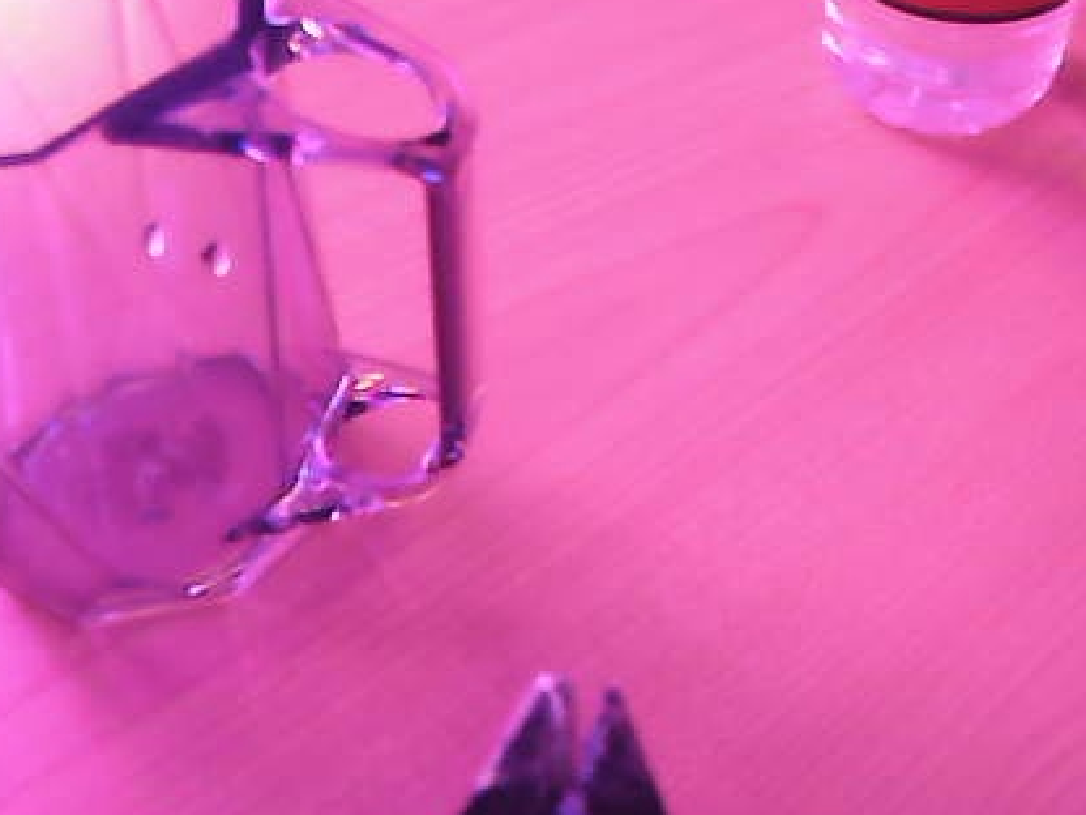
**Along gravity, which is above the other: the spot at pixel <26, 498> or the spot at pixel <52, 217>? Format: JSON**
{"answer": "spot at pixel <52, 217>"}

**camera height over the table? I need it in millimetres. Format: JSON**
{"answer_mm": 190}

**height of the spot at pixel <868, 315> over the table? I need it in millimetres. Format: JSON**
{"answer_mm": 0}

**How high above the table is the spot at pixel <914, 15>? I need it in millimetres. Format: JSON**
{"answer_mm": 35}

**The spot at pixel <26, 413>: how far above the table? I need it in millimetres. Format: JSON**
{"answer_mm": 60}

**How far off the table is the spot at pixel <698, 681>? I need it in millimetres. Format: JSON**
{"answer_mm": 0}

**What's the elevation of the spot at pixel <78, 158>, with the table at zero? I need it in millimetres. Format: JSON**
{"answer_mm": 102}

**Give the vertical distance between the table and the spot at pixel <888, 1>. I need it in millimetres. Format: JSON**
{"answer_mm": 37}

